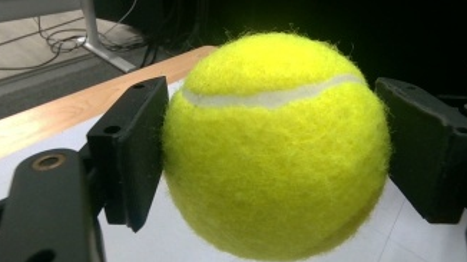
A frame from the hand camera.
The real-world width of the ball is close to 5.3 cm.
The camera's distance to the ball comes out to 5.7 cm.
